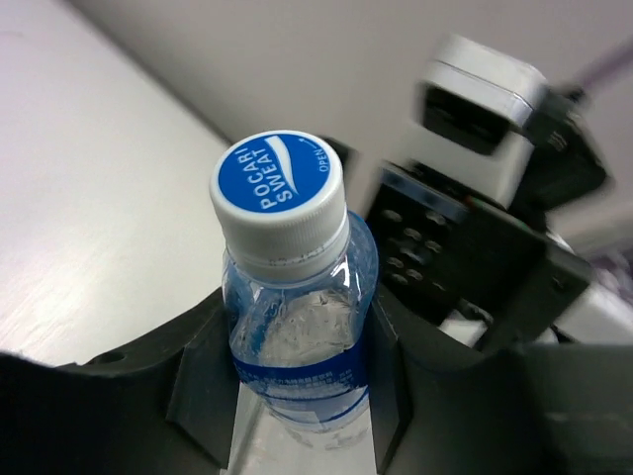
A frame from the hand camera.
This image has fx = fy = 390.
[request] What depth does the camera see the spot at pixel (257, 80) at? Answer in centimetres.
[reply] Roughly 64.3 cm.
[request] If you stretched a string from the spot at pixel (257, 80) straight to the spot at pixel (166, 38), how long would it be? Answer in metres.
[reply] approx 0.167 m
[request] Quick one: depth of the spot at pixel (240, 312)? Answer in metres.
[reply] 0.109 m, roughly.
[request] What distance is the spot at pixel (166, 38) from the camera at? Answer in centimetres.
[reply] That's 63.8 cm.
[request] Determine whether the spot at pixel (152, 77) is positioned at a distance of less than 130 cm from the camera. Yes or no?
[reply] Yes.
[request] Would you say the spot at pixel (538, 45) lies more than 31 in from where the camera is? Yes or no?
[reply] No.
